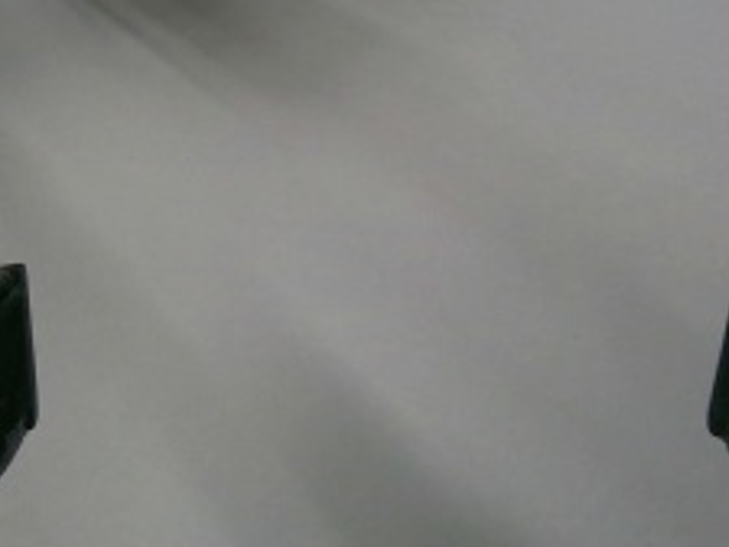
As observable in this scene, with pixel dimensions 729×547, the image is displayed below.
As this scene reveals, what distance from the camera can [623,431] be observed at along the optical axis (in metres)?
0.155

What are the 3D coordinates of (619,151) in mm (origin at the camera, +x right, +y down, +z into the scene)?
(67, -33, 193)

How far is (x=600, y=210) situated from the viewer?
0.184 metres

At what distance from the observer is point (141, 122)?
0.799 ft

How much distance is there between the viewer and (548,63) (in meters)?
0.215

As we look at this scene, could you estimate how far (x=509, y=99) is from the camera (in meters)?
0.211

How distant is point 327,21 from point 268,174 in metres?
0.071

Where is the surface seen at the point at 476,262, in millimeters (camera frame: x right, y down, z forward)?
(28, -3, 184)

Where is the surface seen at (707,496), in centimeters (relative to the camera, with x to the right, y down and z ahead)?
(6.6, 4.3, 14.5)

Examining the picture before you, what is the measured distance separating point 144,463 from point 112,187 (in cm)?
9.8

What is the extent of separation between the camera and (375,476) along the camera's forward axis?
0.527 ft

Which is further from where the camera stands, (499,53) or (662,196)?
(499,53)

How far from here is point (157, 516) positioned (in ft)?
0.545

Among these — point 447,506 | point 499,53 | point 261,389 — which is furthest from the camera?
point 499,53

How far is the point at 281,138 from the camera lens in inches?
8.79

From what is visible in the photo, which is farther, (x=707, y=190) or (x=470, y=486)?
(x=707, y=190)

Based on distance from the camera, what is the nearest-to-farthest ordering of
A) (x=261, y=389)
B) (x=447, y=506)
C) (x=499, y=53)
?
(x=447, y=506) → (x=261, y=389) → (x=499, y=53)

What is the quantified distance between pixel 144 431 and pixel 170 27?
0.167 meters

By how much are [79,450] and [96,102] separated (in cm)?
13.6

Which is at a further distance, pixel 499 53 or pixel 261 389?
pixel 499 53

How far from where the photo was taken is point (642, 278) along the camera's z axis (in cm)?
17.2

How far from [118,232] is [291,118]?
6.6 centimetres

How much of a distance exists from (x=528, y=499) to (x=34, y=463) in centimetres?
12.4
